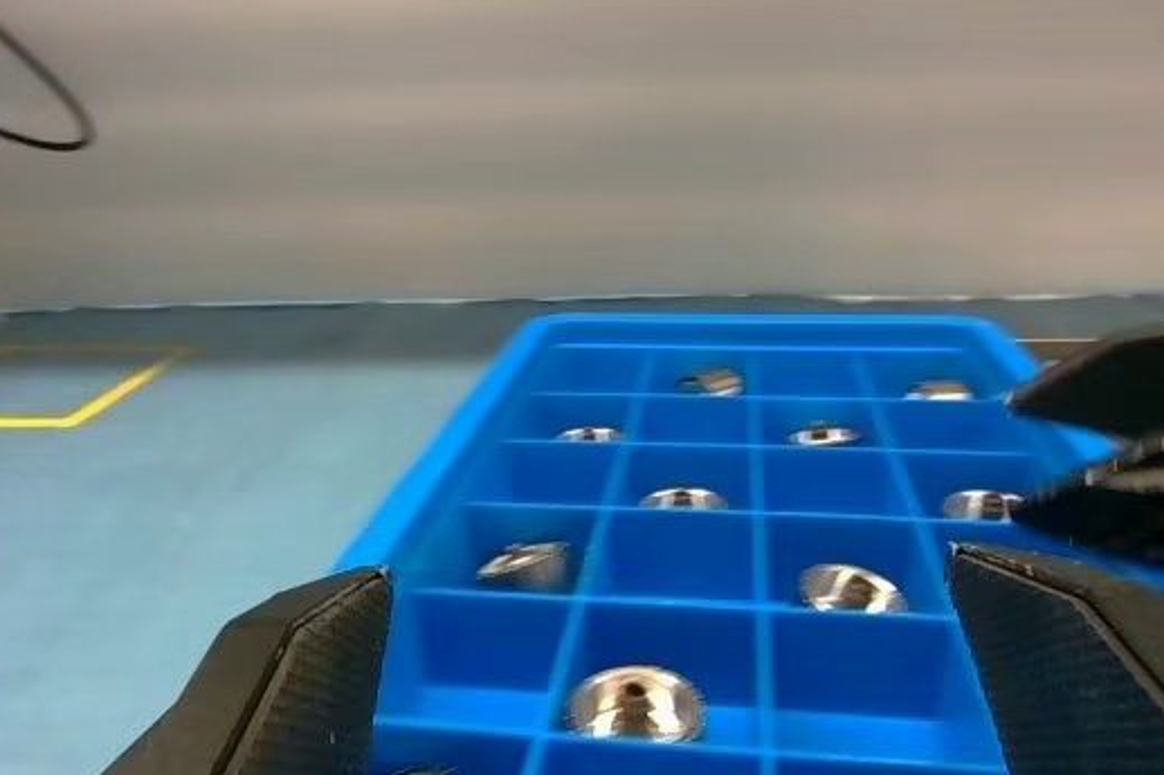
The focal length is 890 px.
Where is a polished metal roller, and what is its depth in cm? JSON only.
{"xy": [857, 589], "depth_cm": 28.0}
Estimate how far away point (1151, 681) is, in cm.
6.9
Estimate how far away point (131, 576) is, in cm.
39.7
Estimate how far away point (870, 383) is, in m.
0.403
